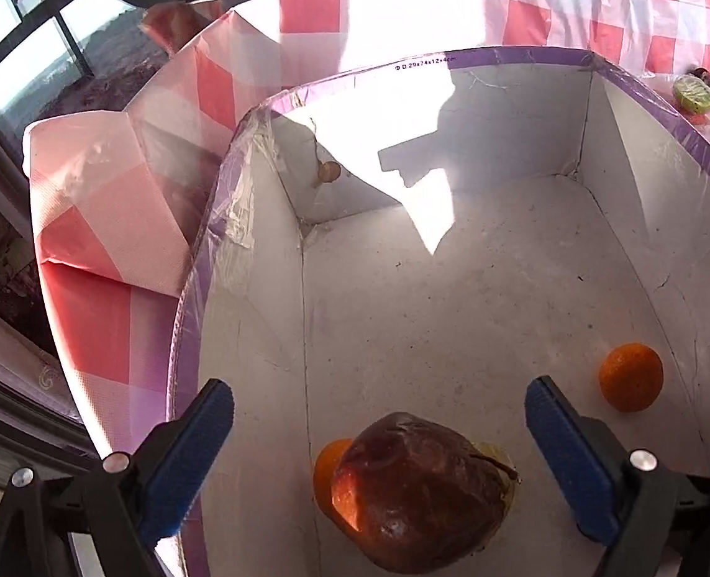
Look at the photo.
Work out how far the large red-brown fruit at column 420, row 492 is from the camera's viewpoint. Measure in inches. The large red-brown fruit at column 420, row 492 sits about 4.1 inches away.
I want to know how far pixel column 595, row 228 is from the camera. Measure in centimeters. I'd estimate 24.4 centimeters.
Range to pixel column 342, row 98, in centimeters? 22.9 centimeters from the camera.
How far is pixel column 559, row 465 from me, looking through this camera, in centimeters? 8.0 centimeters or so.
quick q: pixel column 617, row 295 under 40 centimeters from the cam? yes
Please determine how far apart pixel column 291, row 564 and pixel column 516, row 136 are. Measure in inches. Looks like 12.1 inches.
